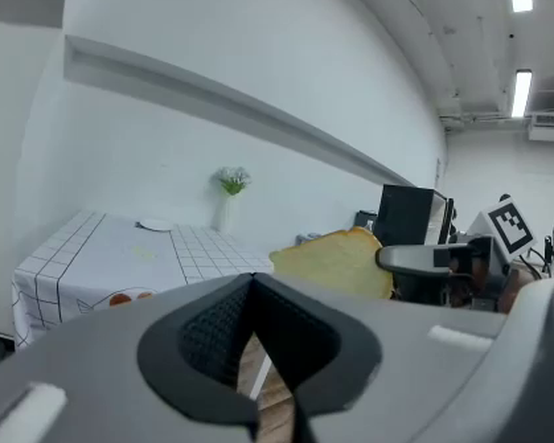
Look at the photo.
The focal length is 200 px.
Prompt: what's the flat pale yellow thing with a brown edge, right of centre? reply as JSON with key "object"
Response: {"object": "slice of bread"}

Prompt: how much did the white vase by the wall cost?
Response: can't tell from the photo

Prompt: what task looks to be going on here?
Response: A gripper seems to be handling a slice of bread near a table.

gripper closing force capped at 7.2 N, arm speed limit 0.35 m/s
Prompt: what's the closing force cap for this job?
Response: The closing force is capped at 7.2 N.

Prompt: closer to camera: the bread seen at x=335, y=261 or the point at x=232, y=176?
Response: the bread seen at x=335, y=261

